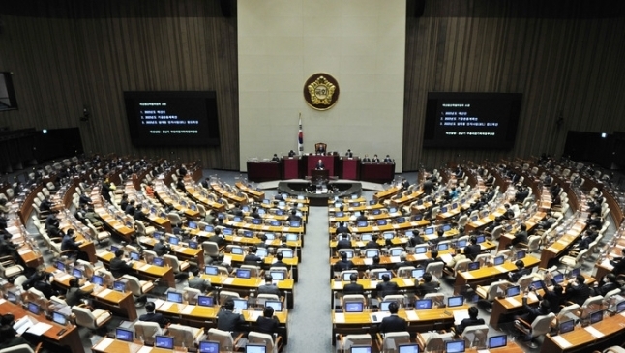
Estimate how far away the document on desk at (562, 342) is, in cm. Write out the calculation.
Edges: (554, 336), (568, 347)
True span ≈ 34.3 cm
Span in pixels = √((568 − 554)² + (347 − 336)²) = 18 px
Focal length ≈ 370 px
Distance from the camera = focal length × true span ÷ span in pixels = 370 × 34.3 ÷ 18 = 705.1 cm
